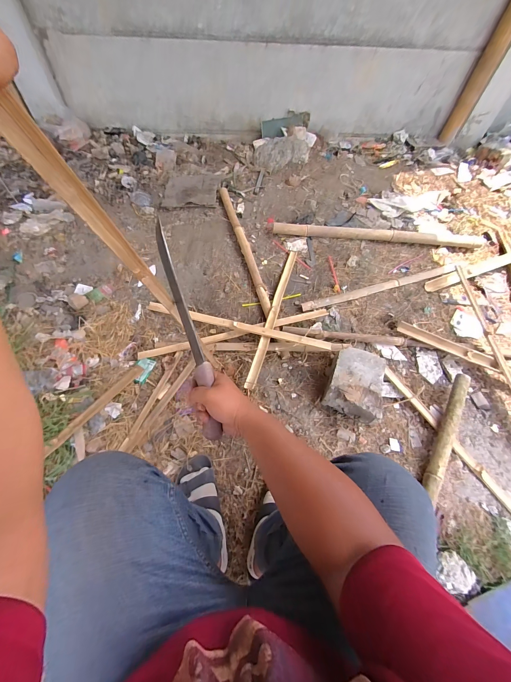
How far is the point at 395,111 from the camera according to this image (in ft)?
5.041

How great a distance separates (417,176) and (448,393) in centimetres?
125.9

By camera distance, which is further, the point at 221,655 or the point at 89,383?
the point at 89,383

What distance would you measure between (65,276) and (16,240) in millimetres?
278

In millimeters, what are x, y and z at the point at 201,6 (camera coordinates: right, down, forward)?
(-230, -1434, 1170)

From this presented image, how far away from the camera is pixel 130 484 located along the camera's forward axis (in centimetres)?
39.3

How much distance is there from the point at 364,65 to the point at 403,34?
0.594 ft

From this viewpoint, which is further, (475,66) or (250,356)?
(475,66)

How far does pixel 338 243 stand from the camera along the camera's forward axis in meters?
1.216

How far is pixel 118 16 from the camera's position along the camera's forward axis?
1.220 meters

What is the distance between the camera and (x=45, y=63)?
1.301 meters

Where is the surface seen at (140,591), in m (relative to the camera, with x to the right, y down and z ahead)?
(-0.144, 0.313, 0.342)

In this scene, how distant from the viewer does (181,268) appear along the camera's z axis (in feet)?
3.675

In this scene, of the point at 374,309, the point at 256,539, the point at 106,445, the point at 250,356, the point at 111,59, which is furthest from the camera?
the point at 111,59

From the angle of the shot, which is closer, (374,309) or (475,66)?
(374,309)

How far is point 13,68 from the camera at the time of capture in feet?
0.478

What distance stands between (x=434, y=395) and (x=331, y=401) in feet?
1.177

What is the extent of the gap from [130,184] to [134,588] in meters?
1.547

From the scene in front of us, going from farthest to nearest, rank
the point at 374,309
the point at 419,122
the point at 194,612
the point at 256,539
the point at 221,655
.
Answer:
the point at 419,122, the point at 374,309, the point at 256,539, the point at 194,612, the point at 221,655

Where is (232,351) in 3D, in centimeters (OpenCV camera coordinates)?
(-8.2, 3.8, 96.9)

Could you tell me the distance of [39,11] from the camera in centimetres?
118.5

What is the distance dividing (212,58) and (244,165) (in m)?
0.488

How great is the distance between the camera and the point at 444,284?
44.15 inches
